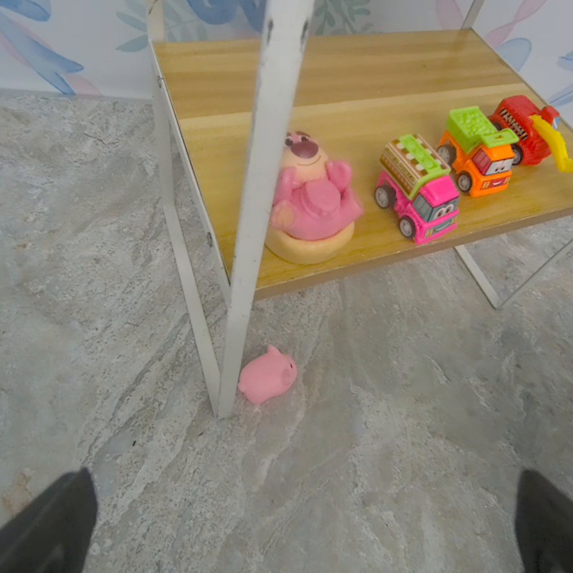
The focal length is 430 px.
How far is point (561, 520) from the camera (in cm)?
7.6
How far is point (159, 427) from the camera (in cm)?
31.4
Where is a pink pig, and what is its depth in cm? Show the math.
Position in the image: (269, 375)
Endpoints: (245, 396), (291, 356)
Apparent span = sqrt((291 - 245)**2 + (396 - 356)**2) = 61 px
True span ~ 4.4 cm
Depth = focal length * true span / apparent span = 430 * 4.4 / 61 = 31.0 cm
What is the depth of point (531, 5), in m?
0.520
